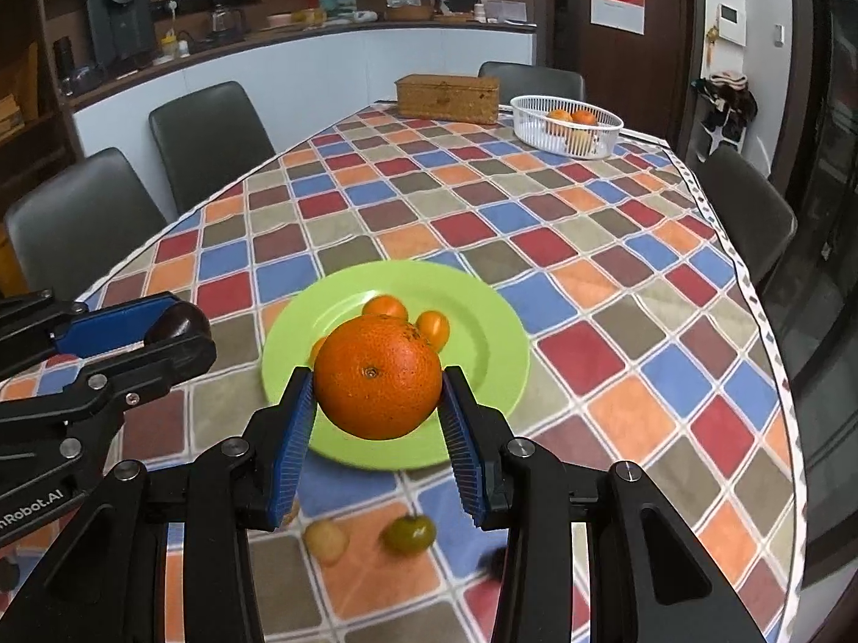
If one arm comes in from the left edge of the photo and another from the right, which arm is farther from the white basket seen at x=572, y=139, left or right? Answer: left
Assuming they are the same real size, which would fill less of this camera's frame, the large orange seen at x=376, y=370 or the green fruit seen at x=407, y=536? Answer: the green fruit
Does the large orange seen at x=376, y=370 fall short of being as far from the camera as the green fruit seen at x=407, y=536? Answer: yes
